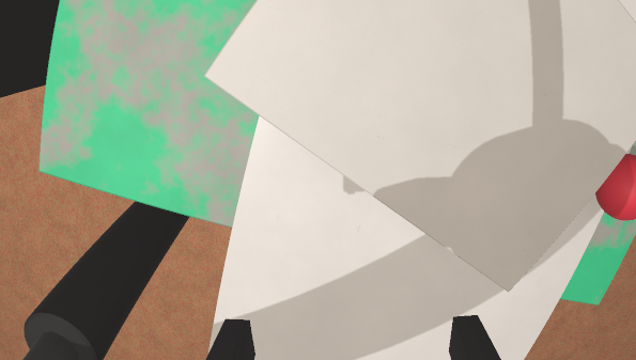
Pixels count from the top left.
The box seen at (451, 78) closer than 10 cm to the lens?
No
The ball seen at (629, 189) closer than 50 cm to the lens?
Yes
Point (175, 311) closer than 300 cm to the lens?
Yes
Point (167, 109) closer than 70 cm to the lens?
Yes
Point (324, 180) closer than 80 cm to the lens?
Yes
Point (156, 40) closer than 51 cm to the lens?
Yes
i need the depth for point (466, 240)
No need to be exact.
25 cm
